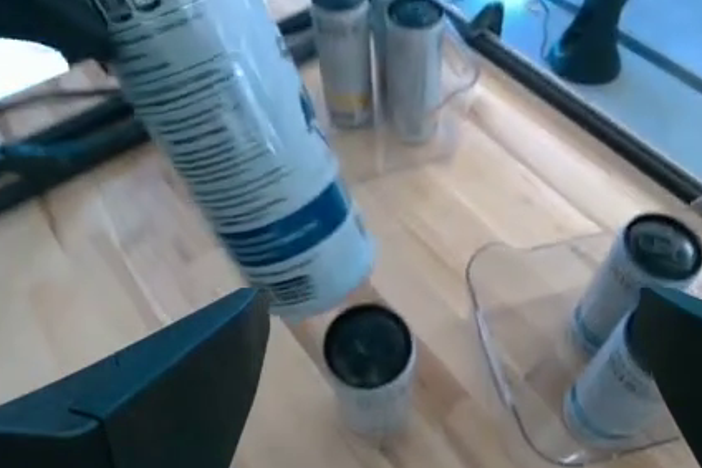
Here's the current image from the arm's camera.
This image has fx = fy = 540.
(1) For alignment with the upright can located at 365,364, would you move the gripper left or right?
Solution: left
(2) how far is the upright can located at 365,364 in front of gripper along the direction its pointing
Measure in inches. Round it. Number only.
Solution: 7
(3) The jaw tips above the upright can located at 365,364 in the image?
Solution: yes
